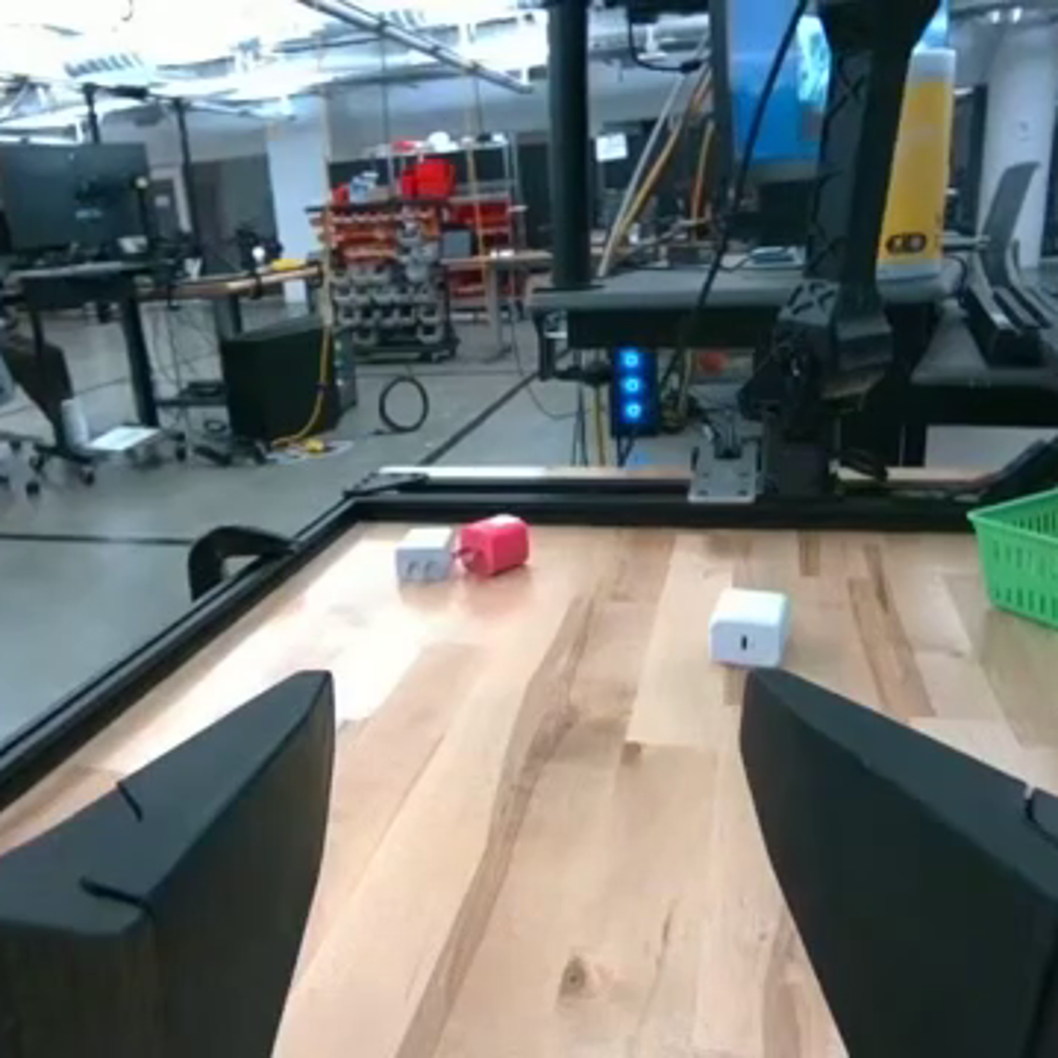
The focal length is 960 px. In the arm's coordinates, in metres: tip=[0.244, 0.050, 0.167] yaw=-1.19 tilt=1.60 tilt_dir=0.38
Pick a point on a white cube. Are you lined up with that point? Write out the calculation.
White cube: at (753, 612)
Where the gripper would land if lowered vertically: below the picture
Gap right in the picture ≈ 0.135 m
Gap up in the picture ≈ 0.385 m
Picture right, in the arm's axes = (cos(yaw), sin(yaw)) = (cos(-1.19), sin(-1.19)) = (0.372, -0.928)
Picture up, in the arm's axes = (-sin(yaw), cos(yaw)) = (0.928, 0.372)
Move = gap right × picture right + gap up × picture up = 0.135 × (0.372, -0.928) + 0.385 × (0.928, 0.372) = (0.408, 0.018) m
Target = tip + move = (0.244, 0.050) + (0.408, 0.018) = (0.652, 0.068) m
Length of the move = √(0.408² + 0.018²) = 0.408 m
Lined up (within 0.02 m)? 0.408 ≥ 0.02, so no
